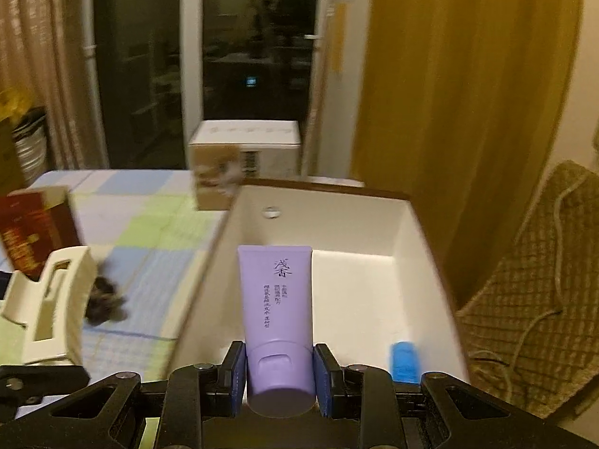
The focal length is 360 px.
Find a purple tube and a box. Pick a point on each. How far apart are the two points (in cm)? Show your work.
Purple tube: pixel (276, 286), depth ~ 15.2 cm
Box: pixel (227, 151), depth ~ 56.6 cm
Difference in the image plane ~ 21.7 cm
Depth difference = 56.6 - 15.2 = 41.4 cm
Straight-line distance = sqrt(difference in the image plane**2 + depth difference**2) = sqrt(21.7**2 + 41.4**2) = 46.7 cm
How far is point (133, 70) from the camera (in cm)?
161.6
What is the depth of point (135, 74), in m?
1.634
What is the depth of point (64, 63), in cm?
124.1
